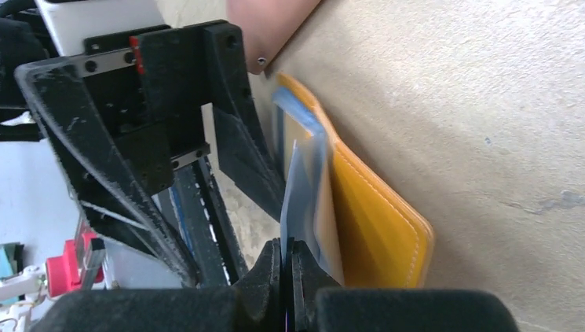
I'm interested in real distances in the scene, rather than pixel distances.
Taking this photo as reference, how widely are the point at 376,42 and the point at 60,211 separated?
10.184 feet

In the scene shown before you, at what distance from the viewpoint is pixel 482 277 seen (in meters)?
0.15

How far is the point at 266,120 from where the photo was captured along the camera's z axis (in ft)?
0.88

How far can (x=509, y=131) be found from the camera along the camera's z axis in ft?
0.45

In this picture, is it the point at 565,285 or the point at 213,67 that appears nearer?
the point at 565,285

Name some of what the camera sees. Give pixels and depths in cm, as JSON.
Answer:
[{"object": "pink wallet", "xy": [275, 15], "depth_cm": 22.3}]

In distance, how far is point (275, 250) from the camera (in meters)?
0.12

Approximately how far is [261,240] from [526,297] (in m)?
0.19

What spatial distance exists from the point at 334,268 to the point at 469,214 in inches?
2.61

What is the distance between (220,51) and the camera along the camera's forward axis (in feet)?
0.66

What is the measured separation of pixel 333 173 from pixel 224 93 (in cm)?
8.7

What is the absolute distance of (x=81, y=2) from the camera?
6.62 inches

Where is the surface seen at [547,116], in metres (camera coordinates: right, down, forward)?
(0.097, -0.019, 0.128)

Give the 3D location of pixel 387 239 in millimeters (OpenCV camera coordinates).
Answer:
(40, 31, 145)

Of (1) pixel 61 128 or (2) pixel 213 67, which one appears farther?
(2) pixel 213 67

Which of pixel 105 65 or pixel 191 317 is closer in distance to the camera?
pixel 191 317

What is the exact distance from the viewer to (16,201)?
2.55 meters

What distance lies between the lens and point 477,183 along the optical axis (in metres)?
0.15
